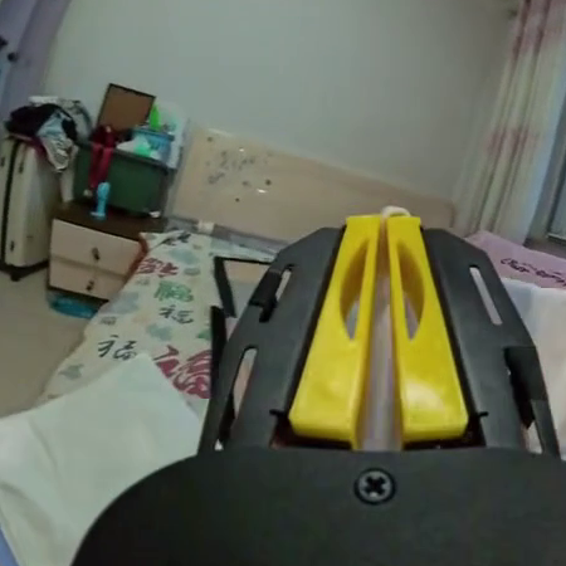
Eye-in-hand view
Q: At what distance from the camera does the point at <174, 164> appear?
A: 2257 mm.
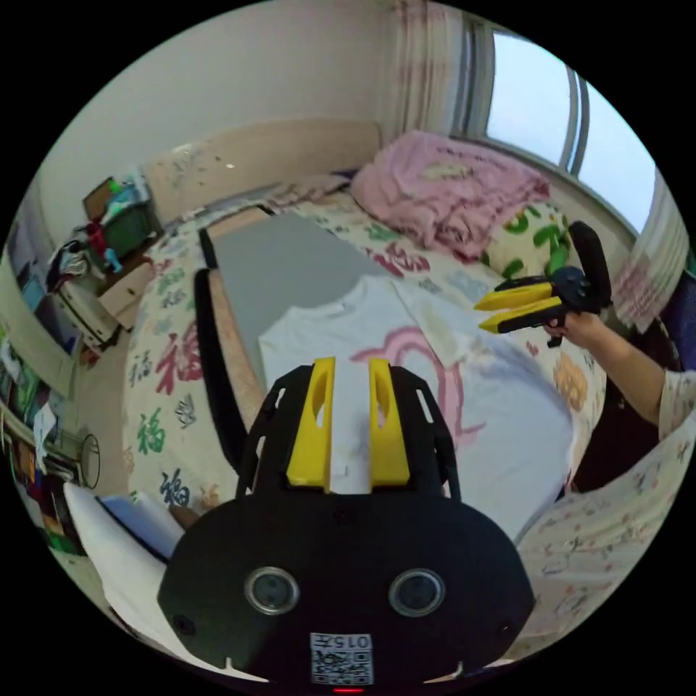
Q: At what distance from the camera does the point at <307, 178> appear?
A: 1135 mm.
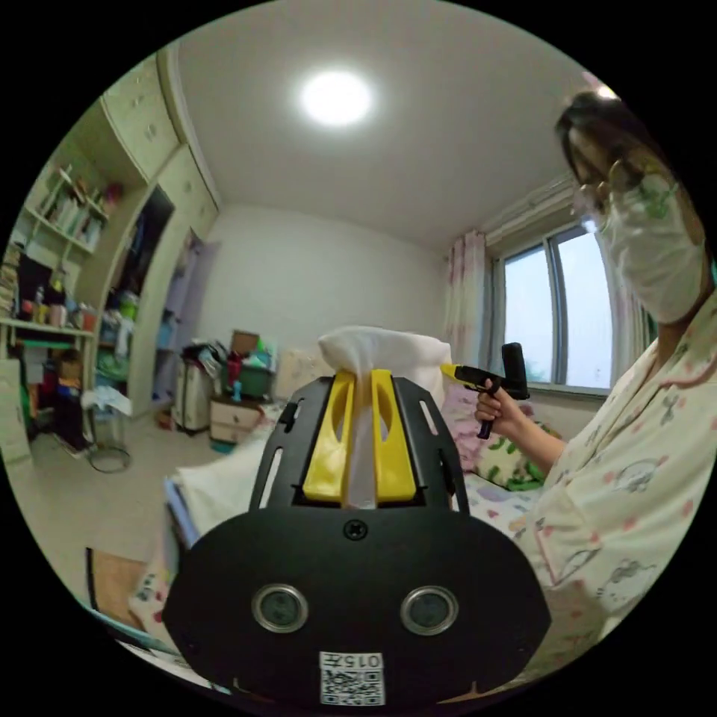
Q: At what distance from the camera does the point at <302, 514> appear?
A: 49 mm.
